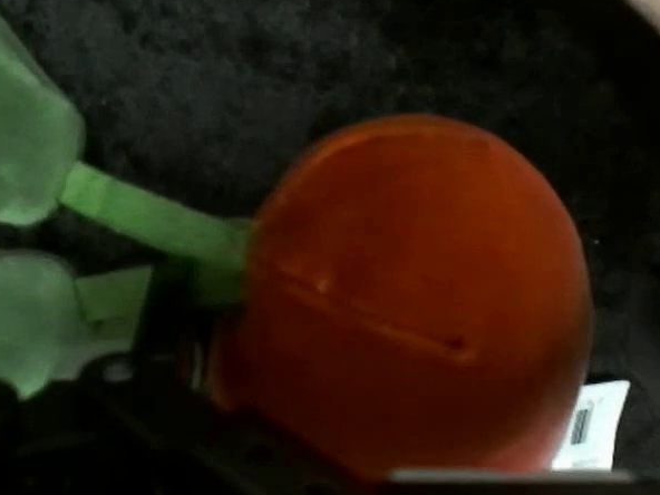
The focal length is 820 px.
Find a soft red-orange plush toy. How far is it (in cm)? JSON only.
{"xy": [404, 347], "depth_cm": 13.9}
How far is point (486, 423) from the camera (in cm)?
13.9
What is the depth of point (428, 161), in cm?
14.5
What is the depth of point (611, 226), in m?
0.198
